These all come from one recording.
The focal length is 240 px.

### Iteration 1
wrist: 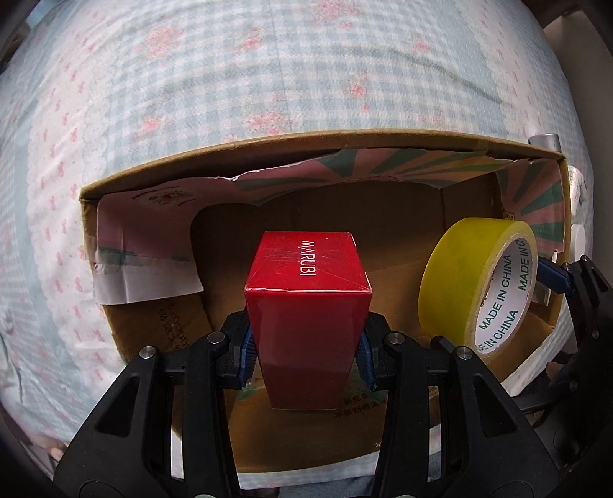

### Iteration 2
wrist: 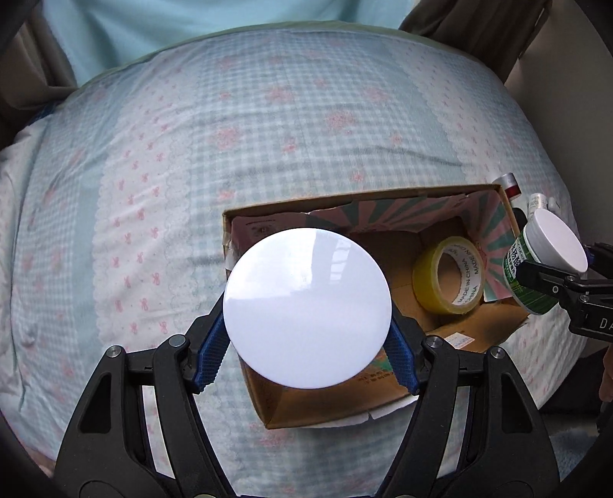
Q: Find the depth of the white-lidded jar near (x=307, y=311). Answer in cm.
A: about 8.6 centimeters
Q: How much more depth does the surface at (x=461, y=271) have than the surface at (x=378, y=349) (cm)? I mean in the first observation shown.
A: about 3.3 centimeters
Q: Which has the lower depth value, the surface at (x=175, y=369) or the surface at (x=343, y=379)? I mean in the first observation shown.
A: the surface at (x=175, y=369)
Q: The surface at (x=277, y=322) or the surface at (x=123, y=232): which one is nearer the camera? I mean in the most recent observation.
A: the surface at (x=277, y=322)
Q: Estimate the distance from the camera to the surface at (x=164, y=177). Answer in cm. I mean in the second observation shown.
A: about 28.2 centimeters
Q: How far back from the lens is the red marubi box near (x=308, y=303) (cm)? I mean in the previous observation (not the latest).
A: about 7.1 centimeters
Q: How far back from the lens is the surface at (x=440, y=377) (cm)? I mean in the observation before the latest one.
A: about 6.1 centimeters
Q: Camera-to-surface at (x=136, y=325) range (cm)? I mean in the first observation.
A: about 8.2 centimeters
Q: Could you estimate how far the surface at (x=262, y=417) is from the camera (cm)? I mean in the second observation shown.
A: about 13.0 centimeters
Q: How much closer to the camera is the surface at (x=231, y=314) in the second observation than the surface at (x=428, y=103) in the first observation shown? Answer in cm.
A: 8.7 centimeters
